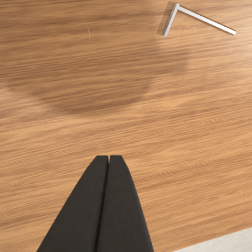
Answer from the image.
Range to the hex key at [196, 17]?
143 millimetres
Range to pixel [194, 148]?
228 millimetres
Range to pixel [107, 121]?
182 millimetres
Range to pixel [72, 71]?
151 millimetres
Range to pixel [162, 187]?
257 millimetres
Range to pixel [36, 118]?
167 millimetres
